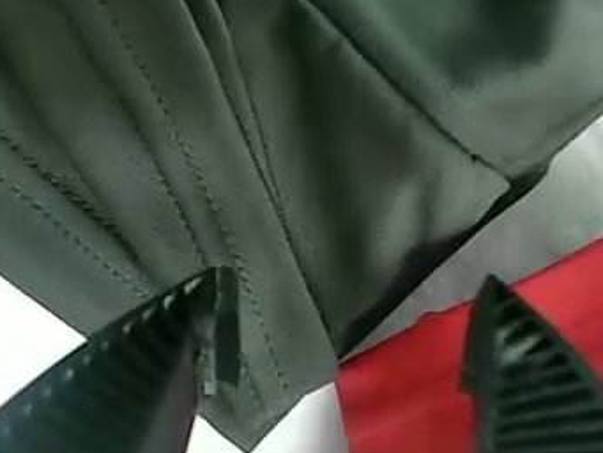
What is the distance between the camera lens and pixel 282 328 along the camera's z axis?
6.63 inches

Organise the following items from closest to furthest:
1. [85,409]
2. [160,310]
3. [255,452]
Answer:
[85,409] → [160,310] → [255,452]

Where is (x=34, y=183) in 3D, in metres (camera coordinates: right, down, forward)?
(-0.052, -0.008, 0.153)

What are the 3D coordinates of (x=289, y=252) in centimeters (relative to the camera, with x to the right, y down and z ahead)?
(-0.3, 0.5, 16.3)

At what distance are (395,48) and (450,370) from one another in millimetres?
63

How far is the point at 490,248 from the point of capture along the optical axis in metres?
0.178

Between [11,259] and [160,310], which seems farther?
[11,259]

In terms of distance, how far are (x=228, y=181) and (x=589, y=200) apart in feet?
0.270

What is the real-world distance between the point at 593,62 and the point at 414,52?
0.123 feet

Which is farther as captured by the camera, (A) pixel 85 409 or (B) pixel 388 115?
(B) pixel 388 115

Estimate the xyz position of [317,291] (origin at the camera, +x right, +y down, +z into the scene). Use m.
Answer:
(0.003, 0.014, 0.170)

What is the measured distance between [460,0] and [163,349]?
0.095 metres

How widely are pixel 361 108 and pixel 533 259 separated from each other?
5.6 centimetres

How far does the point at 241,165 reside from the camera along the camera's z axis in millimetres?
155

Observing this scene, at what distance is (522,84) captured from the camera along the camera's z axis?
0.523 ft

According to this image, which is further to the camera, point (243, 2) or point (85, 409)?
point (243, 2)

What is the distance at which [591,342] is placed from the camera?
14.7 centimetres

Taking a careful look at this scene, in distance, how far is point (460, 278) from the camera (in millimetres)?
179

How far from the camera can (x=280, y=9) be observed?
0.497 feet

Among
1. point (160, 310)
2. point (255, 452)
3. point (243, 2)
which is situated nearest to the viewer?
point (160, 310)

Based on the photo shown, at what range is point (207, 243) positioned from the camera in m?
0.158

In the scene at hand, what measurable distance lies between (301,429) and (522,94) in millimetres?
87

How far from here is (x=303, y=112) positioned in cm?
15.9
